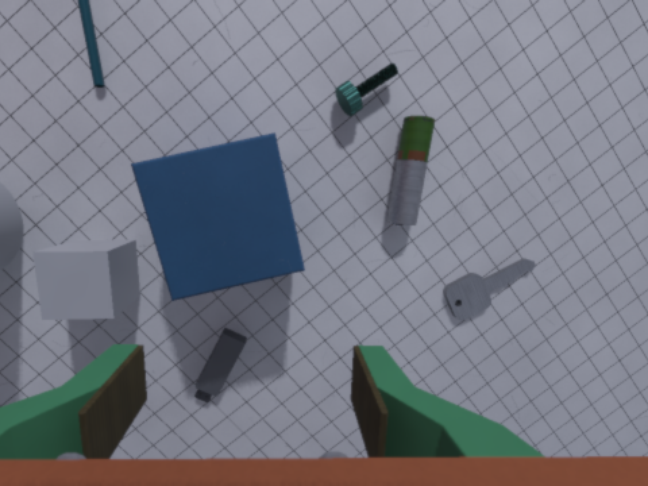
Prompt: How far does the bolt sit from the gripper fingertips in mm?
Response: 120 millimeters

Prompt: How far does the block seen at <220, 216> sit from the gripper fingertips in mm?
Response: 52 millimeters

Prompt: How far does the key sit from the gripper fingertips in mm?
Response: 137 millimeters

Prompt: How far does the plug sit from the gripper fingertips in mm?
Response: 75 millimeters

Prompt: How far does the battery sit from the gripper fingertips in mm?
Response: 113 millimeters

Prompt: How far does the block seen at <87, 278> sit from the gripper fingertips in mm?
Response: 83 millimeters

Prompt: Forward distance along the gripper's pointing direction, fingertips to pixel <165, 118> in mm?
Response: 71 millimeters

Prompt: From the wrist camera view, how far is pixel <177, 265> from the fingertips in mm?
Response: 45 millimeters

